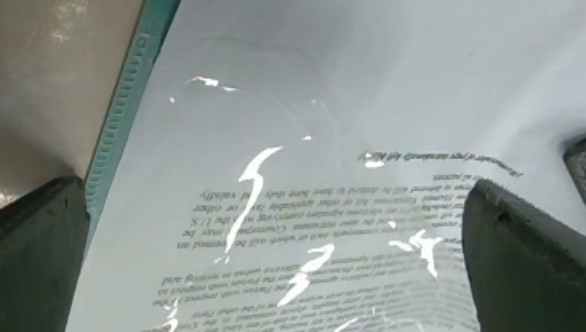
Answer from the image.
- which farther pixel column 561, row 303 vs pixel column 423, row 140: pixel column 423, row 140
- pixel column 76, row 318 camera range (millimeters): 178
- depth reading for pixel column 50, row 24 (millimeters): 121
- depth at pixel column 237, row 166 (millimeters): 172
- nearest pick (pixel column 546, row 193, pixel column 477, row 37): pixel column 477, row 37
- distance pixel column 50, row 24 to pixel column 237, row 166 (millimeters): 64
